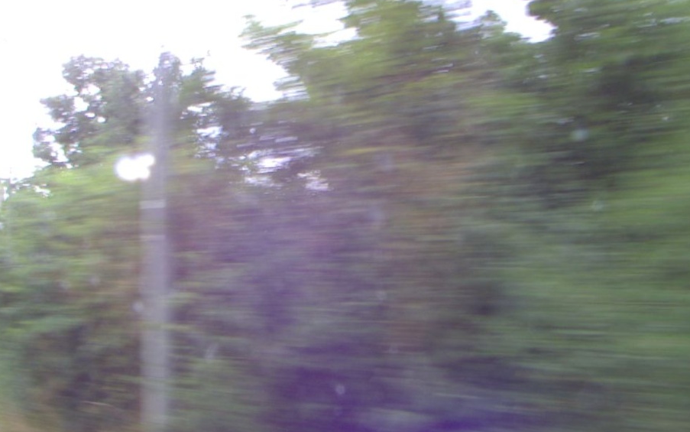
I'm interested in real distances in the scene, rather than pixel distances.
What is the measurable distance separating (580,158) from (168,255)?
11.5 feet

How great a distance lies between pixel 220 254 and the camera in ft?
16.8

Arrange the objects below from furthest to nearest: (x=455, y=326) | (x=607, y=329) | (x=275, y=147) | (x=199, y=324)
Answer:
1. (x=275, y=147)
2. (x=199, y=324)
3. (x=455, y=326)
4. (x=607, y=329)

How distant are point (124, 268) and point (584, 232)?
2.99 metres

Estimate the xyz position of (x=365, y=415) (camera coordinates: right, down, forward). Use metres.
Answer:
(0.12, 1.16, 4.46)

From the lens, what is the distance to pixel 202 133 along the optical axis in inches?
212

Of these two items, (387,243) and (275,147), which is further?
(275,147)

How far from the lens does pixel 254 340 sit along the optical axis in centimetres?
460

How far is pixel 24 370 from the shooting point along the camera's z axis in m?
6.22

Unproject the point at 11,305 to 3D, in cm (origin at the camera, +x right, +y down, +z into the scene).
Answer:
(-307, 78, 674)

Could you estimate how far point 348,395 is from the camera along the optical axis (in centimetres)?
475

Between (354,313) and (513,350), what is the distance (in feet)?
3.45

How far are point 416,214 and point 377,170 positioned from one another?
74 centimetres

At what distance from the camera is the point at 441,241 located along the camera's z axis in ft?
15.0

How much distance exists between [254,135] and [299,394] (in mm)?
1855

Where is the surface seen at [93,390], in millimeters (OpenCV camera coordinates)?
(-2324, 1530, 6702)

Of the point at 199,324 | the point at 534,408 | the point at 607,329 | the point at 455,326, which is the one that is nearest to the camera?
the point at 607,329

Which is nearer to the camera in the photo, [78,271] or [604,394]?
[604,394]

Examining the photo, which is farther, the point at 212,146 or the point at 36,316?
the point at 36,316

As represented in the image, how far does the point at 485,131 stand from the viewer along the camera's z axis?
18.6ft

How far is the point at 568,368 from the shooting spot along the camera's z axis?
354 centimetres

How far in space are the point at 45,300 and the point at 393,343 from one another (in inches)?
132

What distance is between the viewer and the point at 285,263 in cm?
448
